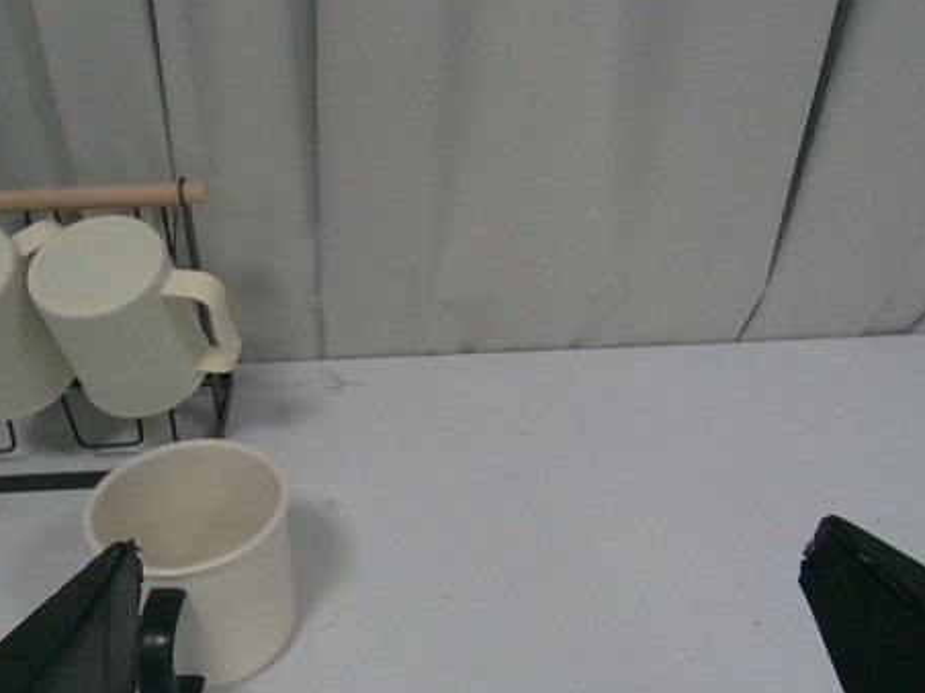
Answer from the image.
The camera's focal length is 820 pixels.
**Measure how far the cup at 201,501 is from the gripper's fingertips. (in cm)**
35.7 cm

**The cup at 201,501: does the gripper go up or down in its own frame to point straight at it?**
down

